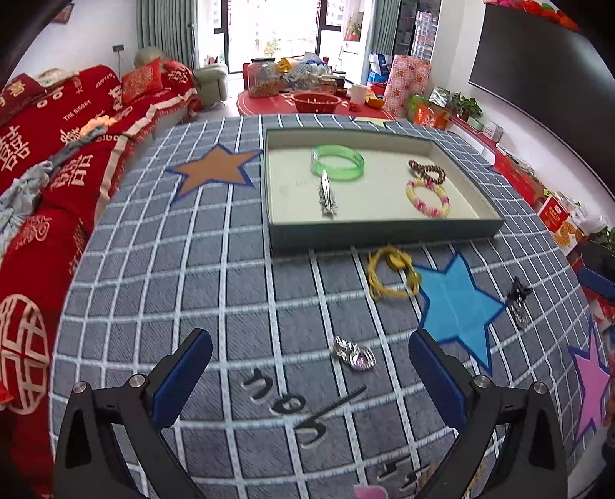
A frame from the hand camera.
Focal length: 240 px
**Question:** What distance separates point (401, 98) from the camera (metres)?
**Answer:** 1.954 metres

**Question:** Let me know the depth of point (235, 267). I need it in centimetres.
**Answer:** 19.6 centimetres

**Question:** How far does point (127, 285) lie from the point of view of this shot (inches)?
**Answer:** 6.9 inches

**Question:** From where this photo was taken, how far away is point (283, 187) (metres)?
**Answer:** 0.262 metres

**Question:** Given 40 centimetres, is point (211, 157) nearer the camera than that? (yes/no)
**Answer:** yes

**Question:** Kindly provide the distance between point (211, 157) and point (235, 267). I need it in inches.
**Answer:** 8.4 inches

